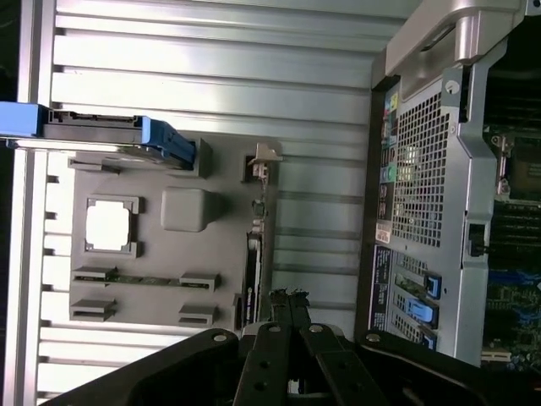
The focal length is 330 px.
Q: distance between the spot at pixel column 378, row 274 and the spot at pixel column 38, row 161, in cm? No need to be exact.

39 cm

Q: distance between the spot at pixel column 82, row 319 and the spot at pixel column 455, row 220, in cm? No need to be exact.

35 cm

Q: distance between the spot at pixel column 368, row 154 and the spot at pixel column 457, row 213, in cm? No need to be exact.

15 cm

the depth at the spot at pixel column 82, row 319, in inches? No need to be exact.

13 in

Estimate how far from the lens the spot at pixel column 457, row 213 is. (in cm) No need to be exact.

21 cm

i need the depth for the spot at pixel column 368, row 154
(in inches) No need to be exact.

14 in

